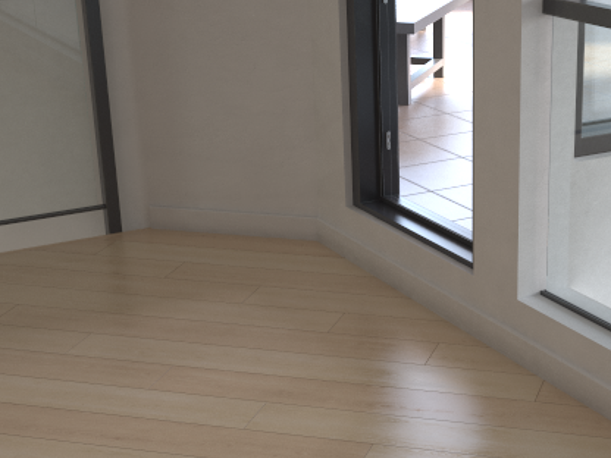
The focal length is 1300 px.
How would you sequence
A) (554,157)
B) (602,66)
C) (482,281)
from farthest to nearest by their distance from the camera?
(482,281)
(554,157)
(602,66)

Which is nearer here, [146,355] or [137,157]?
[146,355]

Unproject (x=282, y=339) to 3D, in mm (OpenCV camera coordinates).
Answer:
(-72, 357, 4203)

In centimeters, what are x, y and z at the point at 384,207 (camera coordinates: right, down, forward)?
(29, -8, 479)

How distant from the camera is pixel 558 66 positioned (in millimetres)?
3675

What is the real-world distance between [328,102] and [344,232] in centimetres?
49

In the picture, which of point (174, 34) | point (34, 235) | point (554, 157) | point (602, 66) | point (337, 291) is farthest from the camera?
point (34, 235)

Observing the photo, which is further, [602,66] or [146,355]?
[146,355]

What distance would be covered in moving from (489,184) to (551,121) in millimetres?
301

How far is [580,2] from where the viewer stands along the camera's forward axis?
11.6 feet

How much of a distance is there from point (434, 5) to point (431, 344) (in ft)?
11.3

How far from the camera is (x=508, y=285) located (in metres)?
3.93

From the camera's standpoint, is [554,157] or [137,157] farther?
[137,157]

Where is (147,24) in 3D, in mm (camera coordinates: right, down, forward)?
(-598, -782, 5141)

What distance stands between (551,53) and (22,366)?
1.86 meters

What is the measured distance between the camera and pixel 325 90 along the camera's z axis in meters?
4.89

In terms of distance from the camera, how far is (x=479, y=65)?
3.89m

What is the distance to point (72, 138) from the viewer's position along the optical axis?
521 centimetres

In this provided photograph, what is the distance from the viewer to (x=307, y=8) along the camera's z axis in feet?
16.1

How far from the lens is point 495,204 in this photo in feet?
12.9

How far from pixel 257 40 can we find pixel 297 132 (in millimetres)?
376

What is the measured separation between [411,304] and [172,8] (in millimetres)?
1531

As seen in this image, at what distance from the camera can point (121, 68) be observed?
17.2 ft
